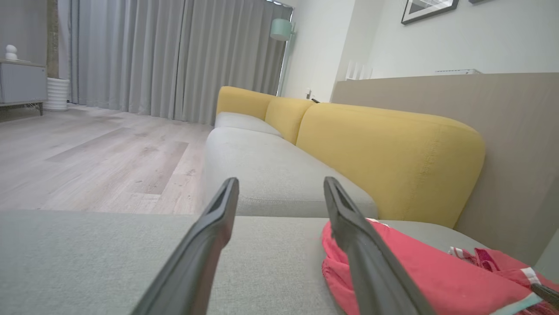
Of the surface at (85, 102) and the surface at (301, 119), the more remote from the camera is the surface at (85, 102).
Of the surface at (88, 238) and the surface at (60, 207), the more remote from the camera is the surface at (60, 207).
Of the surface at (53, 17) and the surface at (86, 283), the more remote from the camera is the surface at (53, 17).
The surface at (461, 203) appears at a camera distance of 30.7 in.
